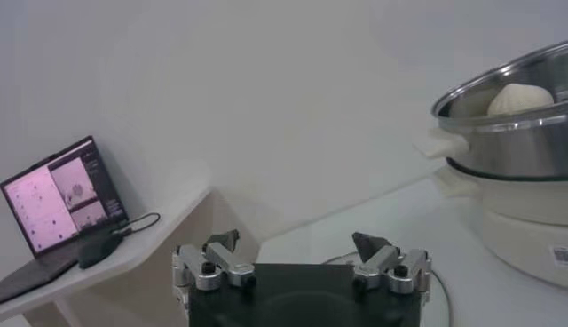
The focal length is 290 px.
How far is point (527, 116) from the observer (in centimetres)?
26.4

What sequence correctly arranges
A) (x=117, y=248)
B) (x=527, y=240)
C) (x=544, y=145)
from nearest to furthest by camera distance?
(x=544, y=145) < (x=527, y=240) < (x=117, y=248)

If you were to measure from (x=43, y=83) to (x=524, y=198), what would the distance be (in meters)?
1.081

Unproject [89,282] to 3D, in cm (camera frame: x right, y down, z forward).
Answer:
(-34.1, 20.3, 50.2)

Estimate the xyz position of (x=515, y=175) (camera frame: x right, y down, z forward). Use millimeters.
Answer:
(238, 11, 299)

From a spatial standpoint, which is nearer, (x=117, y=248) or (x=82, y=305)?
(x=117, y=248)

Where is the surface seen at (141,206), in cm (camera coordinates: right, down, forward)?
(-42.6, 12.3, 86.0)

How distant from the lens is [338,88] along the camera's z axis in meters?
0.696

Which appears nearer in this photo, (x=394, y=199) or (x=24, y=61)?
(x=394, y=199)

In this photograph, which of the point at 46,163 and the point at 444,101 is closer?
the point at 444,101

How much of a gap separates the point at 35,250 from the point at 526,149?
121.4cm

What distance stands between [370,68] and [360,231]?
0.370 metres

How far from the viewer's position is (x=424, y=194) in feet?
2.141

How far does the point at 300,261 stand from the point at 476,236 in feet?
1.113

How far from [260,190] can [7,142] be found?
0.780 meters

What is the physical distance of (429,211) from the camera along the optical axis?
58.7cm

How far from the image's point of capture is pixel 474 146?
0.327 metres

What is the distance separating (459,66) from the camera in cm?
64.3

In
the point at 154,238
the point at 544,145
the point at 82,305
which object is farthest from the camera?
the point at 82,305

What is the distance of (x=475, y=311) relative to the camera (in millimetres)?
360

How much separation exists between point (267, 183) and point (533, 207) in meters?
0.574

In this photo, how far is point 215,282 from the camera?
14.9 centimetres

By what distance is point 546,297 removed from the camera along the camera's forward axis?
0.335m
